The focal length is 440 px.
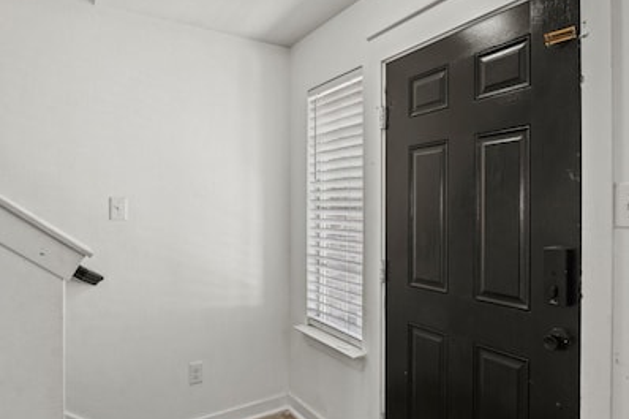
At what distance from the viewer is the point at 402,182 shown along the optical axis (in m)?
1.92

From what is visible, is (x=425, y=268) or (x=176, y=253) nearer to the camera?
(x=425, y=268)

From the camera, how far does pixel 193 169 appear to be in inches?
101

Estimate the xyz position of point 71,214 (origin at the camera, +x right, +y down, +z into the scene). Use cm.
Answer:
(-119, 3, 227)

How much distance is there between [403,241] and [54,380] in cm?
134

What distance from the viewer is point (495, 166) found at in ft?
4.87

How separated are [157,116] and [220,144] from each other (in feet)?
1.23

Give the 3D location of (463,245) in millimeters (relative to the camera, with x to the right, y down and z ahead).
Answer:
(563, 137, 1616)

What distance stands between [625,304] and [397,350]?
3.33ft

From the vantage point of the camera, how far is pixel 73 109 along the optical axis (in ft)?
7.47

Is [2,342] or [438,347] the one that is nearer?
[2,342]

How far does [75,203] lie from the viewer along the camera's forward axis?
7.47 feet

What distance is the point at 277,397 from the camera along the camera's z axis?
9.21 ft

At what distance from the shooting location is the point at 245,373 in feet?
8.91

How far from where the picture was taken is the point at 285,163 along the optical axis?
9.38 ft

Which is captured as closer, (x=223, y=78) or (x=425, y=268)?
(x=425, y=268)

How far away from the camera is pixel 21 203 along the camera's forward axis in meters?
2.17

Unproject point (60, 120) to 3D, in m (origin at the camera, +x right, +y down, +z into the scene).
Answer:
(-1.23, -0.43, 2.25)

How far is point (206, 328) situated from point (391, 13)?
6.39ft

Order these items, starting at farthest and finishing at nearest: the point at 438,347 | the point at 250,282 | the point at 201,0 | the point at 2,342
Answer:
the point at 250,282
the point at 201,0
the point at 438,347
the point at 2,342

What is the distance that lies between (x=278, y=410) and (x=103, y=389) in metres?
1.04

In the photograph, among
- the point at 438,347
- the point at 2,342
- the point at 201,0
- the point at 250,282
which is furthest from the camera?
the point at 250,282

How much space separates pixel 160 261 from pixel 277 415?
1.21 m
